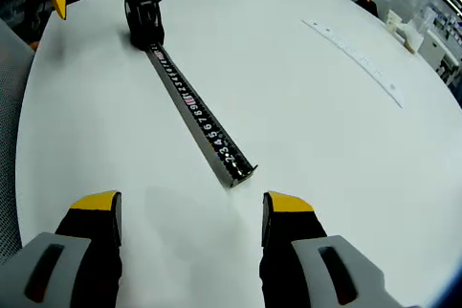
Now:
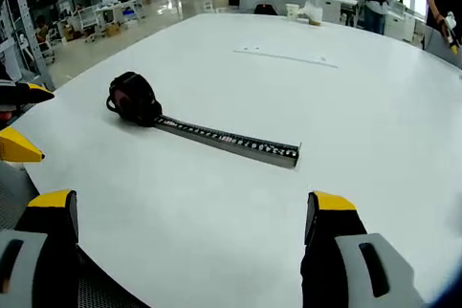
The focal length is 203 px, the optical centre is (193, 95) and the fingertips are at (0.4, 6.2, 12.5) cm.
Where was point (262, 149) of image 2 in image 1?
[212, 138]
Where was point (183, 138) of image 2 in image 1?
[157, 74]
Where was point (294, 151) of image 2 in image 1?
[243, 169]
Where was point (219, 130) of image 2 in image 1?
[192, 86]
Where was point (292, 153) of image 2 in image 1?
[239, 169]
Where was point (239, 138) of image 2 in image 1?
[202, 107]
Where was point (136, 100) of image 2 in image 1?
[136, 17]
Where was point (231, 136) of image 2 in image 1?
[197, 100]
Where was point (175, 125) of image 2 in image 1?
[160, 59]
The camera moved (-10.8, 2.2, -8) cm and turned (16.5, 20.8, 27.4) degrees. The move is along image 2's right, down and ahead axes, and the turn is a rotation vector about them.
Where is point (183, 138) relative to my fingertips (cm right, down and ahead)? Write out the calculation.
Same point in image 1: (157, 74)
Lens distortion: small
Without the rotation = (157, 74) rotated by (-16.5, -20.8, -27.4) degrees = (80, 175)
Shift in x = 80 - 183 = -103 px
Pixels from centre = 80 - 193 = -113 px
Depth = (focal length * move right - pixels from centre * move ahead) / shift = (203 * (-10.8) - (-113) * (-8)) / (-103) = (-2192.4 - 904) / (-103) = -3096.4 / (-103) = 30.1 cm
Right of the camera = (x - centre x) * depth / focal length = (183 - 193) * 30.1 / 203 = -1.5 cm
Down from the camera = (y - centre y) * depth / focal length = (138 - 95) * 30.1 / 203 = 6.4 cm
Offset = (right, down, depth) - fingertips = (-1.5, 6.4, 30.1) - (0.4, 6.2, 12.5) = (-1.9, 0.2, 17.6) cm
Between the fingers? no
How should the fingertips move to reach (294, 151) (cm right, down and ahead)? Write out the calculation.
Same point in image 1: (243, 169)
Lens distortion: too large to triangulate
Depth by eye: about 23.0 cm
Right of the camera: about 12.9 cm
Down from the camera: about 7.2 cm
Offset = (right, down, depth) - fingertips = (12.9, 7.2, 23.0) - (0.4, 6.2, 12.5) = (12.5, 1.0, 10.5) cm
Between the fingers? no
